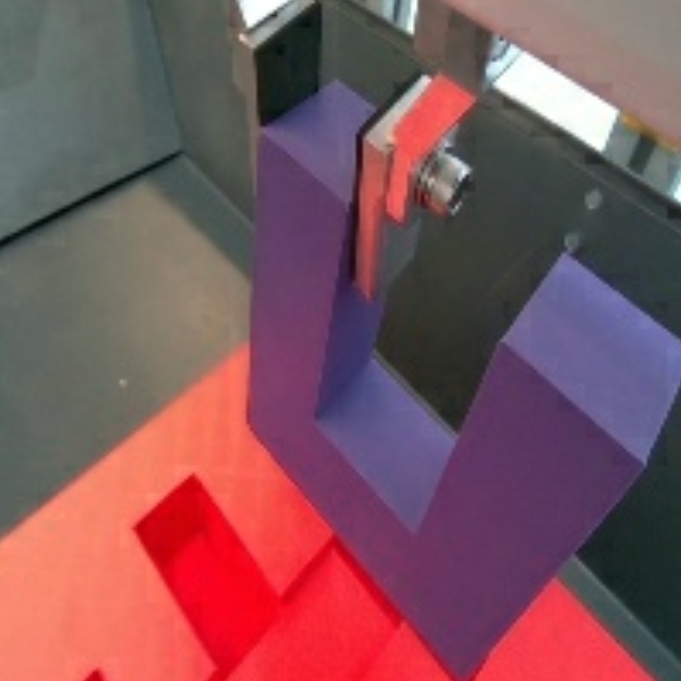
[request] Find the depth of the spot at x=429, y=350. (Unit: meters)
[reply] 0.357 m
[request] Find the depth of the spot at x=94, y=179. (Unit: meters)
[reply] 0.430 m
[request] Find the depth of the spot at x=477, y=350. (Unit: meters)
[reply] 0.336 m
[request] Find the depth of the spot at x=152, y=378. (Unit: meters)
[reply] 0.345 m
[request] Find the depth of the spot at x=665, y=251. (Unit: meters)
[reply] 0.264 m
